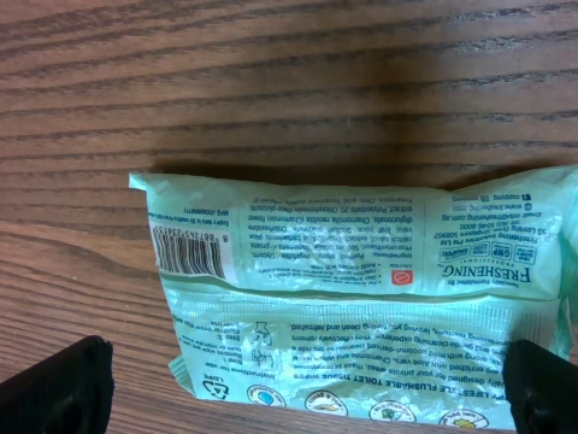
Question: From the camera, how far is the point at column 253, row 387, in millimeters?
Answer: About 120mm

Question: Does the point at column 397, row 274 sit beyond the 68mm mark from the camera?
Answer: Yes

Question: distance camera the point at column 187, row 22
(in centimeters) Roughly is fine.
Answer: About 12cm

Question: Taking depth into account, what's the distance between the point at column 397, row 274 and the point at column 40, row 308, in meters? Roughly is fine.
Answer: About 0.15m

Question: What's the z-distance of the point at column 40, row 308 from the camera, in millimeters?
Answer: About 169mm

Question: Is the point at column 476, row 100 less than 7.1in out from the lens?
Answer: Yes

